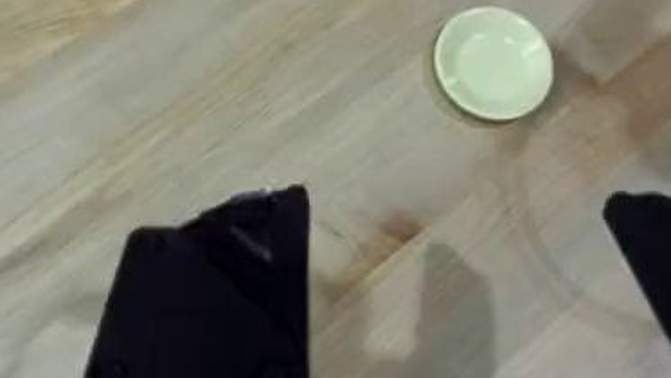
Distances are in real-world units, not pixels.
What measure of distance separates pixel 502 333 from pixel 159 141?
9.34 inches

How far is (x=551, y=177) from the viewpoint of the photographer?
1.404 feet

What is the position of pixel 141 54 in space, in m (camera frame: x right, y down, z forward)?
(-0.122, -0.084, 0.405)

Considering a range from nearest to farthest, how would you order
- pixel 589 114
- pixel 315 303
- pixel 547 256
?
pixel 315 303 → pixel 547 256 → pixel 589 114

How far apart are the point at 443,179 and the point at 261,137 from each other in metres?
0.12

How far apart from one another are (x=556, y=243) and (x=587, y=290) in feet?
0.11

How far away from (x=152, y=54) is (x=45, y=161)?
9.1 centimetres

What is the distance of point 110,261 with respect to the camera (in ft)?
1.23

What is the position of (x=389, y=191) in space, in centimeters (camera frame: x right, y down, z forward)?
(3.3, 0.1, 40.9)

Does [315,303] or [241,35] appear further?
[241,35]

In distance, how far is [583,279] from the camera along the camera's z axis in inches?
16.35

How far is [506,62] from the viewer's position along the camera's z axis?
43.7cm

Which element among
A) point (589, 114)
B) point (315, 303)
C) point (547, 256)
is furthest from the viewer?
point (589, 114)

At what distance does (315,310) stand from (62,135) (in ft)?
0.60

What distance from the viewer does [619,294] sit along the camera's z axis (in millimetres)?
416

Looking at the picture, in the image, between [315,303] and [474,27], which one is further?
[474,27]

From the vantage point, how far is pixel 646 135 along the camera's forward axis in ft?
1.46

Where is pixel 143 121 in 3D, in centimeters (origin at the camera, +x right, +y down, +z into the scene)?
(-11.8, -4.1, 39.6)

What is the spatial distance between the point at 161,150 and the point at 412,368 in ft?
0.65

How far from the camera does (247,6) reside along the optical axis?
0.42 meters

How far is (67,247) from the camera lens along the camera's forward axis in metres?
0.37

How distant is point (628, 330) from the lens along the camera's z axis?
41.2 cm

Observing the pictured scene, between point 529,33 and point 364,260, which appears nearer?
point 364,260
